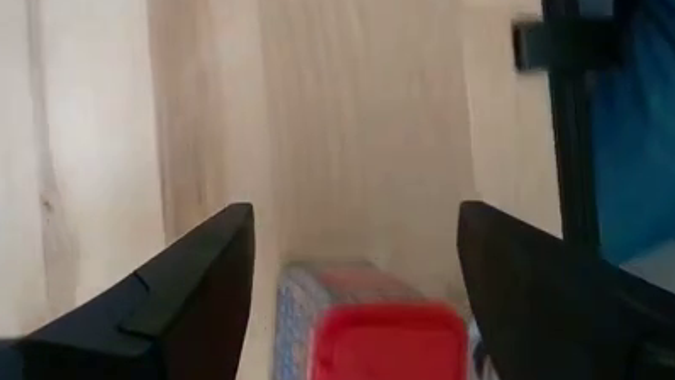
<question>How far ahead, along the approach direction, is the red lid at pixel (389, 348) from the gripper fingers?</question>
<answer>31 mm</answer>
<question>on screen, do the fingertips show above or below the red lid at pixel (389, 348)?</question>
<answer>Above</answer>
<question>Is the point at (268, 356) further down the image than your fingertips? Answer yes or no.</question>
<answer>Yes</answer>
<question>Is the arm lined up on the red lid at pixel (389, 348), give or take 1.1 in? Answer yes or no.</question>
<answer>No</answer>
